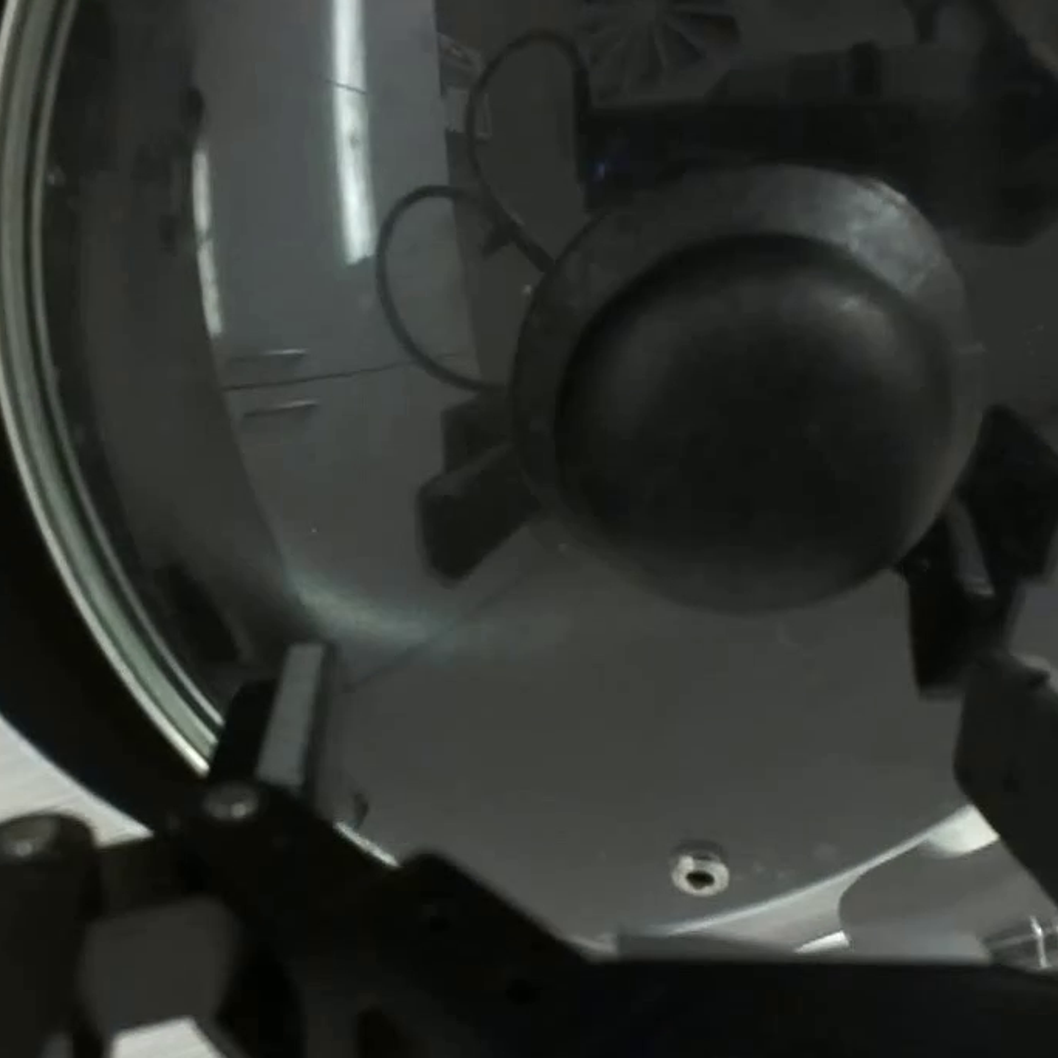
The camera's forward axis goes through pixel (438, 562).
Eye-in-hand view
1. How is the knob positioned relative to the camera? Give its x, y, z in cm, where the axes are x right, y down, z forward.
(3.6, -1.6, 12.7)
